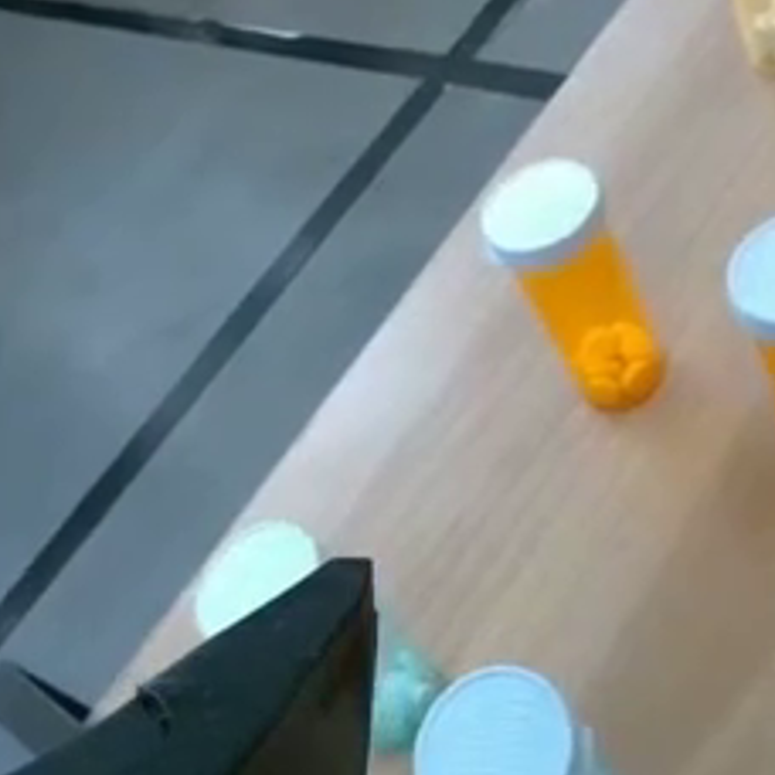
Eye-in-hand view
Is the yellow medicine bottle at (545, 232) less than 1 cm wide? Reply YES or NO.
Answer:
NO
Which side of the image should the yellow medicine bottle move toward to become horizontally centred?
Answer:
left
